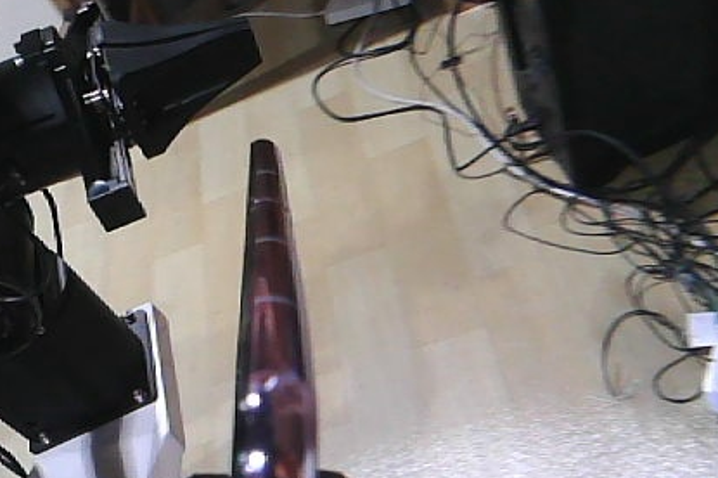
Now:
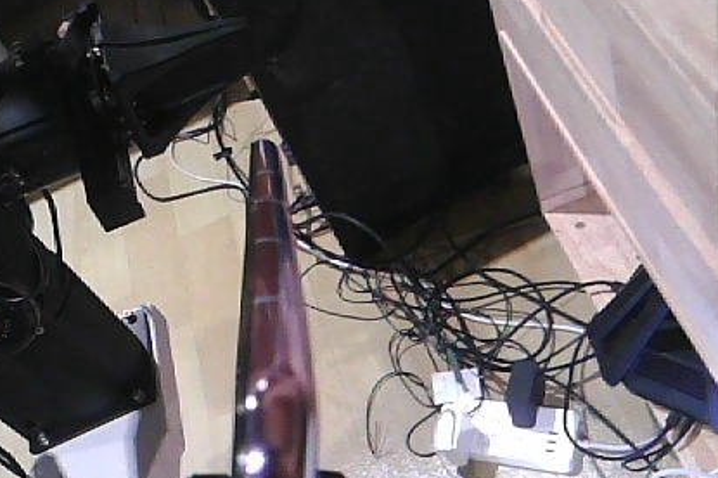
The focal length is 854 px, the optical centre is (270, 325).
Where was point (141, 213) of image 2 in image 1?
moved
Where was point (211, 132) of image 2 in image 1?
[404, 50]
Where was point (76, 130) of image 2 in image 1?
moved
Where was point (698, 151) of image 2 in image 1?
out of view
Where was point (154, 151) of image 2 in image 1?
moved
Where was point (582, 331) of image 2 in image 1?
out of view
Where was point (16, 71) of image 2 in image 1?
moved
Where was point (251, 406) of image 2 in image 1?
moved
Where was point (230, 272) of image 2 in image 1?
[431, 197]
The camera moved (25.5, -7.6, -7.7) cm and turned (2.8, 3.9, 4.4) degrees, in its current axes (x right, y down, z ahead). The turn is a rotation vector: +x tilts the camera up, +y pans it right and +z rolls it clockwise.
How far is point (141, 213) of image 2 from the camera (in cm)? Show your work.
Match in image 1: it moved, so can't triangulate
Depth by eye ≈ 42.4 cm
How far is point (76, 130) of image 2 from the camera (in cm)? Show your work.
Match in image 1: it moved, so can't triangulate
Depth by eye ≈ 39.1 cm
